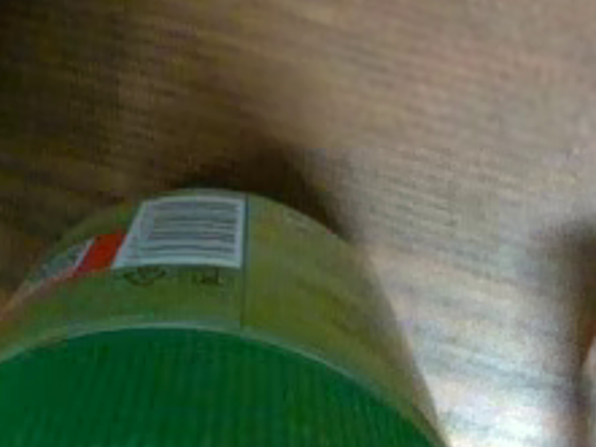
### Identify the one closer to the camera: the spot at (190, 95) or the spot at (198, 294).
The spot at (198, 294).

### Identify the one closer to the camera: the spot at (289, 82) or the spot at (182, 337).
The spot at (182, 337).

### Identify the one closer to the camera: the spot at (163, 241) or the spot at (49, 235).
The spot at (163, 241).

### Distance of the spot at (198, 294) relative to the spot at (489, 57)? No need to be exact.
Just about 3 inches.

